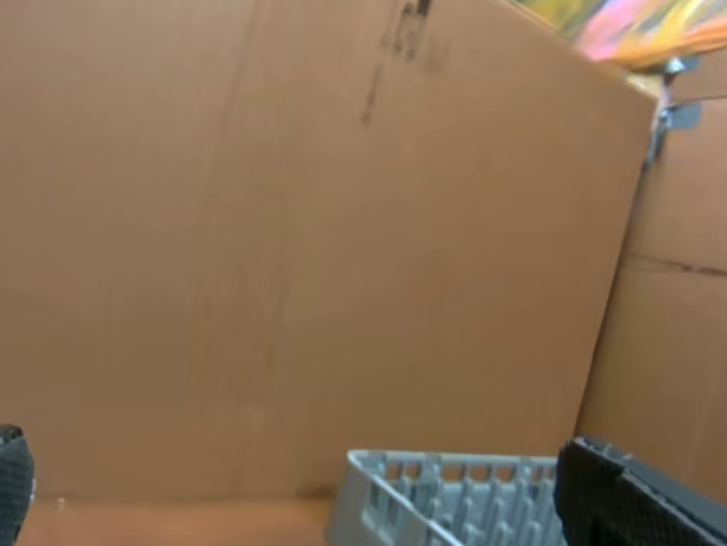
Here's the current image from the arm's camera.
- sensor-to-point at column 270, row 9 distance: 626 millimetres
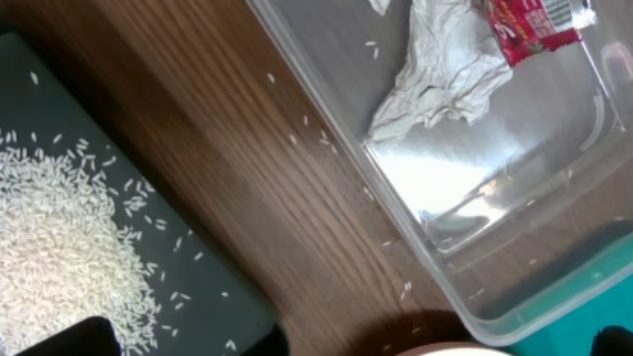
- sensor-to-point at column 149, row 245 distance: 327 millimetres
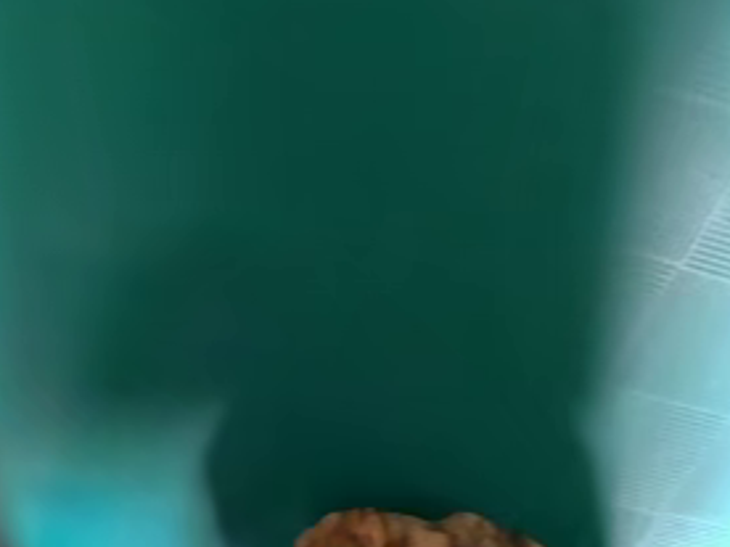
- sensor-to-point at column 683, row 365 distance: 76 millimetres
